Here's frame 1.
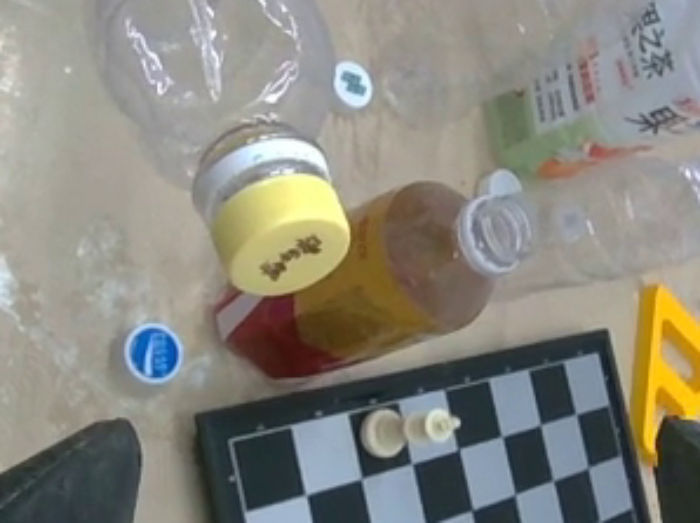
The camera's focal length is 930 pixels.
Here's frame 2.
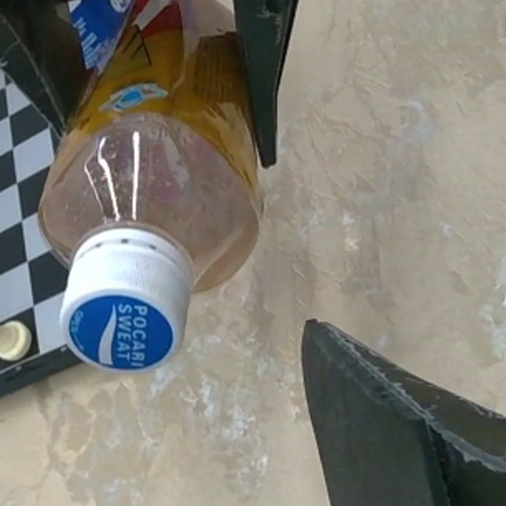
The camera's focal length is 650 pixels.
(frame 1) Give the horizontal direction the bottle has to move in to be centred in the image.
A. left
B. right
B.

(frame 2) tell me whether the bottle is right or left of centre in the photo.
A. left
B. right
A.

